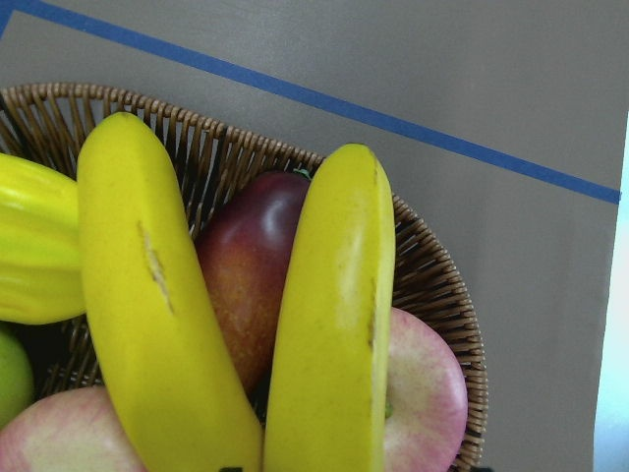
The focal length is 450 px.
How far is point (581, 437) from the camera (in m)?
0.284
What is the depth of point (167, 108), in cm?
21.8
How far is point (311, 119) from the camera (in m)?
0.280
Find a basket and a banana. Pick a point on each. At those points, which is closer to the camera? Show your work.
Basket: at (46, 118), depth: about 21.5 cm
Banana: at (328, 376), depth: about 14.4 cm
Depths: 14.4 < 21.5
Closer: banana
